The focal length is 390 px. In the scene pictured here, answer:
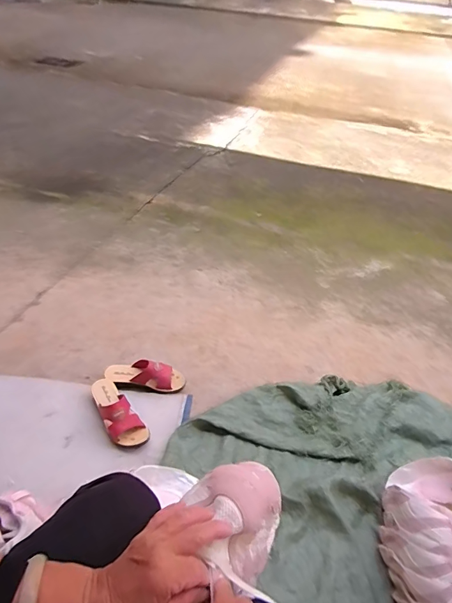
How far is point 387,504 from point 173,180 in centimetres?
205.3

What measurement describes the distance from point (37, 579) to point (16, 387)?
881mm

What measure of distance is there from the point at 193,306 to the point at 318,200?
1252 millimetres

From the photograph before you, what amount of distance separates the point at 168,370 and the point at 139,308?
1.181 feet

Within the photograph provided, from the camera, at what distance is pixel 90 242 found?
5.702ft

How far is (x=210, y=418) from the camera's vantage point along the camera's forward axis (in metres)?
1.06

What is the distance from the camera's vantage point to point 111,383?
3.641 feet

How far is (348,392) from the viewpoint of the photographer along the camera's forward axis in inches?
46.51

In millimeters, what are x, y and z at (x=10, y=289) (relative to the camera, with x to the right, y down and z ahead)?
(-781, -43, 1418)

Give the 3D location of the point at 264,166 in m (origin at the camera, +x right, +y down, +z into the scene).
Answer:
(0.264, -0.925, 2.680)

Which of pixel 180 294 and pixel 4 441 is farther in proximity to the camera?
pixel 180 294

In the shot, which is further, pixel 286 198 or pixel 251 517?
pixel 286 198

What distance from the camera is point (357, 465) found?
3.409 ft

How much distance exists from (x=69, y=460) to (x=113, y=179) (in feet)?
5.81

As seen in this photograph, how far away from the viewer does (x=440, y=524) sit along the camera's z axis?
779mm

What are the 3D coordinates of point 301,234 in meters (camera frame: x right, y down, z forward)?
(0.386, -0.343, 1.994)

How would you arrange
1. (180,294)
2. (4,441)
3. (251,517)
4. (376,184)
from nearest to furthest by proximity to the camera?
(251,517)
(4,441)
(180,294)
(376,184)

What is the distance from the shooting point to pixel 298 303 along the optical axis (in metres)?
1.53

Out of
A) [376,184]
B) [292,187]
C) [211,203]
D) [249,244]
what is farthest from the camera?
[376,184]

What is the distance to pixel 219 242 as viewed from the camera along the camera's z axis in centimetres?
183.9

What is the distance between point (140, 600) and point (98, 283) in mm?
1325

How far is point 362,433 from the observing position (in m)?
1.08

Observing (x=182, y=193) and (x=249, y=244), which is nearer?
(x=249, y=244)
